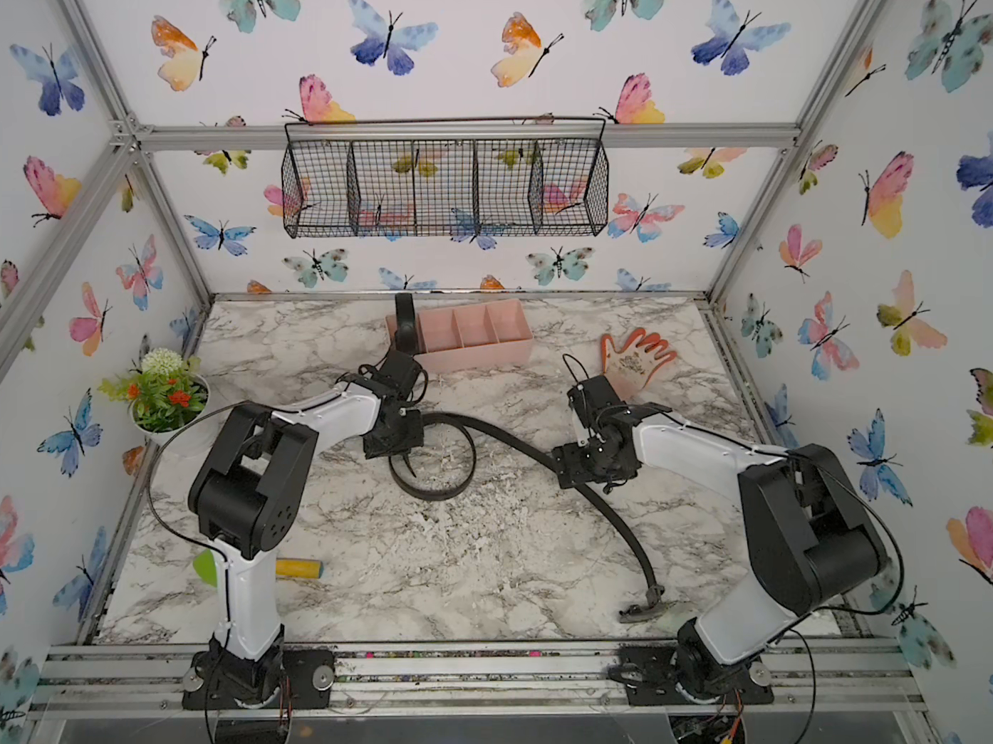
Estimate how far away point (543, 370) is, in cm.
111.0
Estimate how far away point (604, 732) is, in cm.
71.4
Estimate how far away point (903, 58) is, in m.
0.760
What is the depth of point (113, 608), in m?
0.824
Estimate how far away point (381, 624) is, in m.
0.803
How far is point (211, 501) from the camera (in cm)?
52.4
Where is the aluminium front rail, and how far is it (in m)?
(840, 678), 0.766 m
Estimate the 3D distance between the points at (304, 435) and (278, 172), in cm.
54.9
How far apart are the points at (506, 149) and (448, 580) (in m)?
0.735
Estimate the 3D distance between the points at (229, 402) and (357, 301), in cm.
36.4
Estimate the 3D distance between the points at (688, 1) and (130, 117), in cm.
92.5
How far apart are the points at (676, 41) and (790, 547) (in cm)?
78.0
